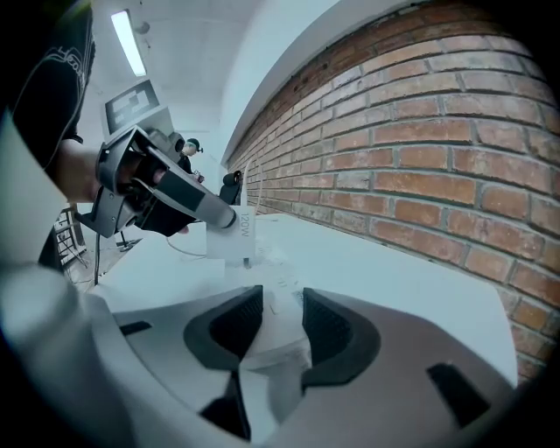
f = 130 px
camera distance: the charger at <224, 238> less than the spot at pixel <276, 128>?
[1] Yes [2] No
1
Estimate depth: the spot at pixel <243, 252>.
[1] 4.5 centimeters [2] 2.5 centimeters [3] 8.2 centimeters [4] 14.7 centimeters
4
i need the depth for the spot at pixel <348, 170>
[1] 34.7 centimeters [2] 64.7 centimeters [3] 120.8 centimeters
1
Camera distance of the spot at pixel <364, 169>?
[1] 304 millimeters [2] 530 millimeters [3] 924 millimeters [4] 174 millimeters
1
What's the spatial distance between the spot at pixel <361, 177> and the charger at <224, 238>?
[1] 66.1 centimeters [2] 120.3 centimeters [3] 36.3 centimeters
3
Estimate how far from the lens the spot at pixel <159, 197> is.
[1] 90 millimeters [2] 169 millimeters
1
